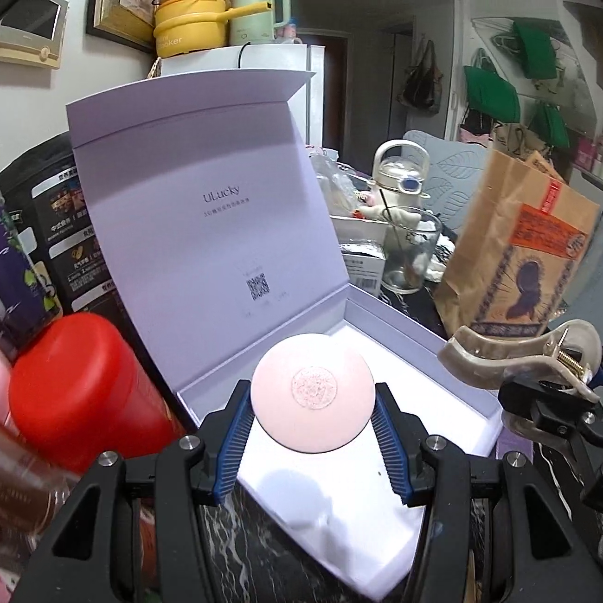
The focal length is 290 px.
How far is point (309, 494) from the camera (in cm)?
20.6
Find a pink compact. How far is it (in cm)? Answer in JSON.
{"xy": [311, 386], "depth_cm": 10.7}
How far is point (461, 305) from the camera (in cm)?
30.7
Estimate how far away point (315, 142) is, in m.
0.825
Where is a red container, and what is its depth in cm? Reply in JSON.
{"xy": [82, 396], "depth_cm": 10.8}
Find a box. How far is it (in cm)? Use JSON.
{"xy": [219, 285], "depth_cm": 23.0}
